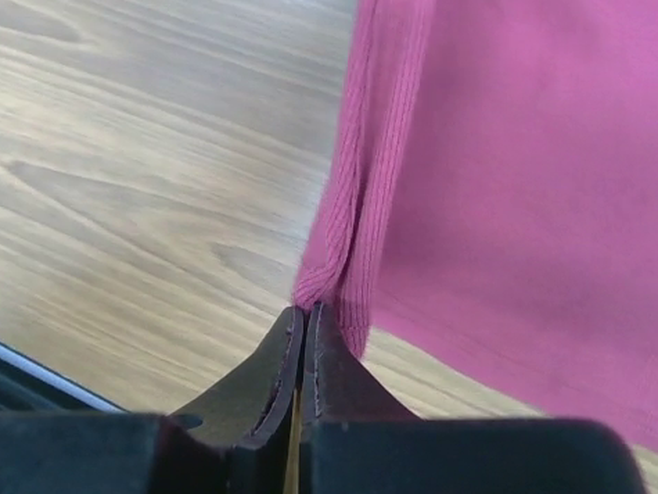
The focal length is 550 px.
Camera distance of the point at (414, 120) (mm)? Close to 201 mm.
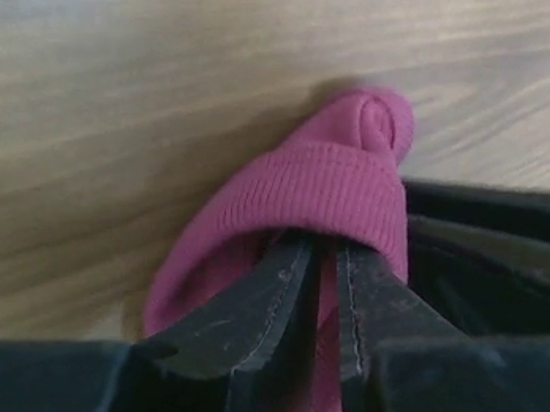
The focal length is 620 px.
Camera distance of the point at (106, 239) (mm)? Close to 139 mm.
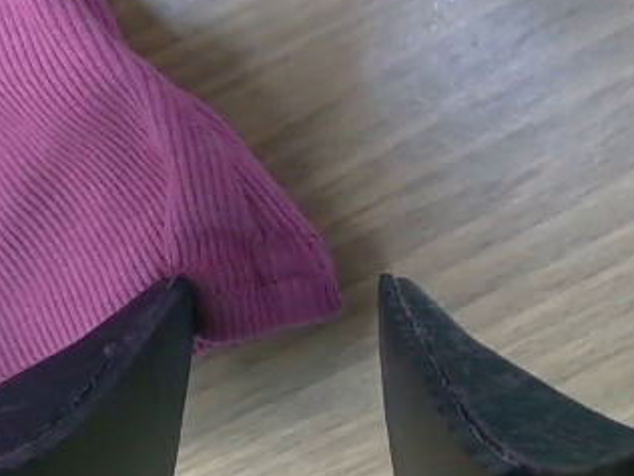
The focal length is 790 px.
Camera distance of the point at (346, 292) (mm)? Close to 157 mm.
